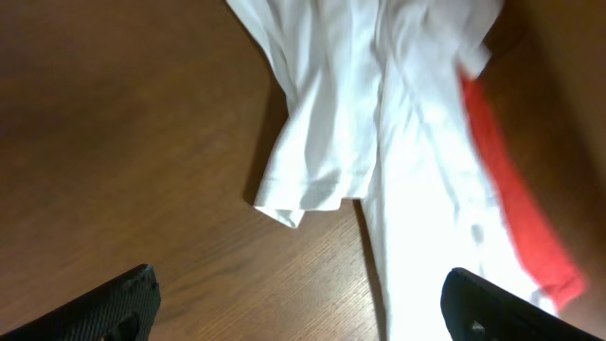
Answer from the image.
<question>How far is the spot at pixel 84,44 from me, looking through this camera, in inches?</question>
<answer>Around 8.0 in.</answer>
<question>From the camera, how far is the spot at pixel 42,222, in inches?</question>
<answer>Around 7.5 in.</answer>
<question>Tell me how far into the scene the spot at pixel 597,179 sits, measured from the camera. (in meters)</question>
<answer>Around 0.361 m.</answer>
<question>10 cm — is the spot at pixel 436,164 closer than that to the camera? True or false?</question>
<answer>False.</answer>
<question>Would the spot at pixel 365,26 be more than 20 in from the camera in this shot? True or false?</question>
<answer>False.</answer>
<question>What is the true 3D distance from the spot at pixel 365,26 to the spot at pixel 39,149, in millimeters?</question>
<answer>Around 248 mm.</answer>
